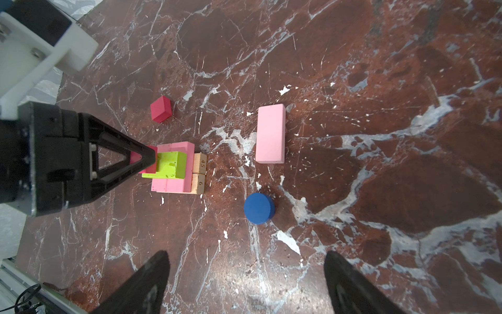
- To line up the gripper with the red cube at (x=161, y=106), which way, right or left, should the gripper be moved in the camera's view?
- left
- Swinging the camera left or right would put the red cube at (x=161, y=106) farther from the centre of view. Which is it?
- right
- With focus locked on the blue disc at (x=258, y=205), does the red cube at (x=161, y=106) sit behind the focus or in front of the focus?
- behind the focus
- If depth is the z coordinate along the optical axis, pointing away from the lens, is the depth of the blue disc lower than that of the red cube at (x=161, y=106)?
- yes
